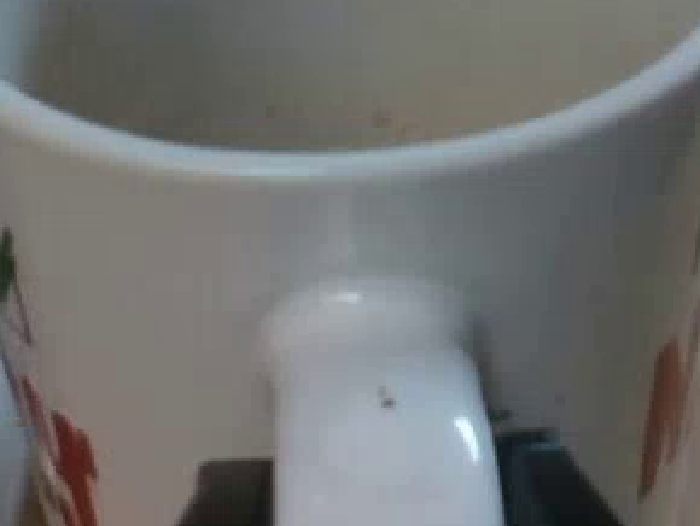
Input: how far is the handle near (x=385, y=464) from the point at (x=247, y=500) in real life
Measure in m.
Output: 0.010 metres.
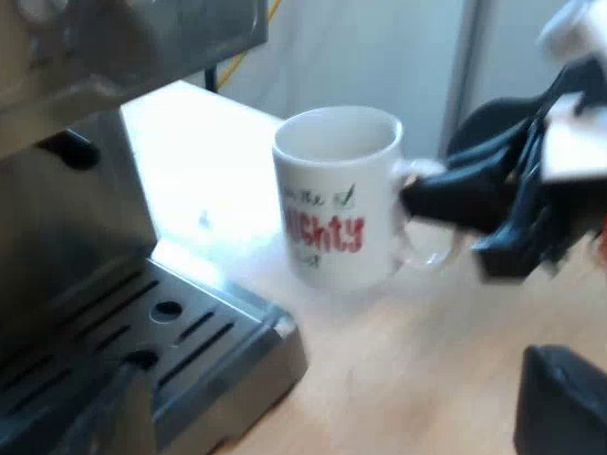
Input: how far is the point at (x=301, y=45) from the point at (x=228, y=18) in real life
[a] 0.748 metres
[b] 1.261 metres
[c] 0.444 metres
[d] 0.263 metres
Output: b
